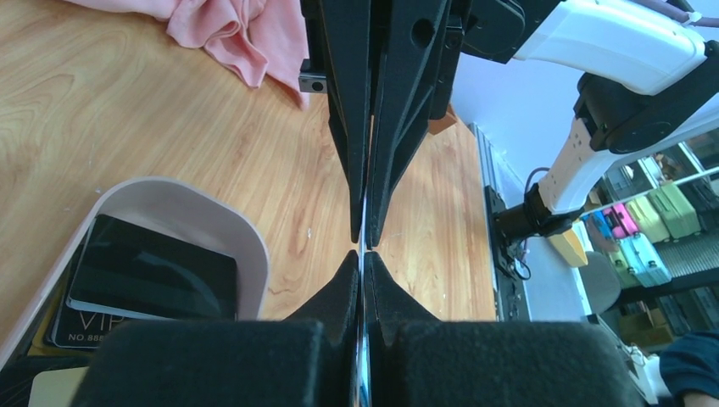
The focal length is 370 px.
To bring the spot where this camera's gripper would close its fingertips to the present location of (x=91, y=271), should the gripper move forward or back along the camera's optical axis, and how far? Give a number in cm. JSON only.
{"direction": "forward", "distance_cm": 2.8}

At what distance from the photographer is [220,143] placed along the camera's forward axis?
0.982ft

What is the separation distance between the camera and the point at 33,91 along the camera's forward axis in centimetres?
21.3

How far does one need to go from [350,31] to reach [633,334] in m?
5.295

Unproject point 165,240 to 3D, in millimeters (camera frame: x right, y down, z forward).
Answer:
(-121, 20, 220)

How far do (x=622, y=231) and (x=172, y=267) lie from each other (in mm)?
4494

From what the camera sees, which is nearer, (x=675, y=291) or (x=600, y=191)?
(x=675, y=291)

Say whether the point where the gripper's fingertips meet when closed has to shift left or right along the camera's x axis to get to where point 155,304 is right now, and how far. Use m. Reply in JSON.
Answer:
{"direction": "left", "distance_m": 0.111}

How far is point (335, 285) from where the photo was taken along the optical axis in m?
0.102

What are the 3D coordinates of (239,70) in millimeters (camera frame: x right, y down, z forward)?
(-119, -128, 342)

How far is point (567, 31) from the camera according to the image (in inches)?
10.46

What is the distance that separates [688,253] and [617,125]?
443.1 cm

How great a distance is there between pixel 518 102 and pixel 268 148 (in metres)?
0.716

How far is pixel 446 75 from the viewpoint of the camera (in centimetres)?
17.4

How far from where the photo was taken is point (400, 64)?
131mm

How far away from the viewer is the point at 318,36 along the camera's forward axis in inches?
6.51

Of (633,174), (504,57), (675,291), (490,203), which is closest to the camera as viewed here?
(504,57)

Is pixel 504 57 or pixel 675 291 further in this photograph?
pixel 675 291

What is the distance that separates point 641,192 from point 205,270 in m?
4.784

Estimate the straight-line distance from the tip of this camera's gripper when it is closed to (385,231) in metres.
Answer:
0.277

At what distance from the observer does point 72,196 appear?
20.6 cm

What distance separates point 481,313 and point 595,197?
4.464m

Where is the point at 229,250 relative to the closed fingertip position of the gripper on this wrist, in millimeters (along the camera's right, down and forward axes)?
(-93, 11, 101)

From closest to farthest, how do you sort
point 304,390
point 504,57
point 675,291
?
point 304,390 → point 504,57 → point 675,291

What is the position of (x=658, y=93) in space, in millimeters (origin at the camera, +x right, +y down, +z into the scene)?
(273, -106, 338)

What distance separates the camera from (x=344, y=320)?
0.248ft

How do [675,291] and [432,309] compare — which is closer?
[432,309]
